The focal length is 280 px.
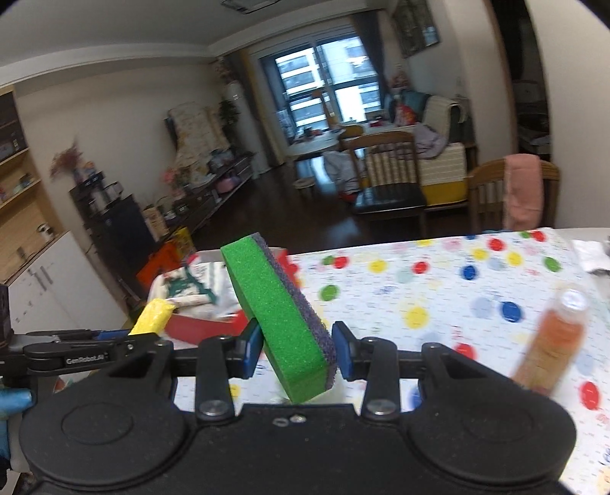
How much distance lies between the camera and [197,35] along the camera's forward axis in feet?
8.972

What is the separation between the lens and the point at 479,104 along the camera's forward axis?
139.5 cm

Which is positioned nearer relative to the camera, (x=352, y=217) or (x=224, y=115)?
(x=352, y=217)

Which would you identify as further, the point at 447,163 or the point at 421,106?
the point at 421,106

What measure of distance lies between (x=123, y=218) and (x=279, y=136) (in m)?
3.307

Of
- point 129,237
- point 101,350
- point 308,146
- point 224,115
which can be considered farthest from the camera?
point 224,115

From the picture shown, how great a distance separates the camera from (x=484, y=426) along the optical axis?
4.4cm

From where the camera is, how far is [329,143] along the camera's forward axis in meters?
3.057

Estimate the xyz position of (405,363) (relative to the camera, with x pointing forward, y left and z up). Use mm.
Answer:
(88, -36, -34)

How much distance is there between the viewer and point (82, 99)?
1798 millimetres

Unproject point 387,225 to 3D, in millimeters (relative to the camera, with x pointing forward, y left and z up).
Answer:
(2048, -667, 274)

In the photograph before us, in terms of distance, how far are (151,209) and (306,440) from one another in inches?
109.82

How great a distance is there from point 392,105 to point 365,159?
238.3 centimetres

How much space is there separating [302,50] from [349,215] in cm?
334.5

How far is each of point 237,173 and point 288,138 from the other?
1416 millimetres

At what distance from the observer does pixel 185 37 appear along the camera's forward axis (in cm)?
262.7

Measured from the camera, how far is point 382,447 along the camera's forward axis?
46 mm

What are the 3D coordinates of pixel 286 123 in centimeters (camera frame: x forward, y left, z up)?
(467.5, 20.5, 248.6)

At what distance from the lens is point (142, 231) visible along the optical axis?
7.175 feet

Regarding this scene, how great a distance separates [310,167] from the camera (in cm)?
392.4

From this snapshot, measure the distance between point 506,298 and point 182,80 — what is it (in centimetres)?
427.2

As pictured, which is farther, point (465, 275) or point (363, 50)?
point (363, 50)

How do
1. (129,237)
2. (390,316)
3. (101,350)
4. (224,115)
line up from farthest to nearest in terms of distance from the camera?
(224,115)
(129,237)
(390,316)
(101,350)
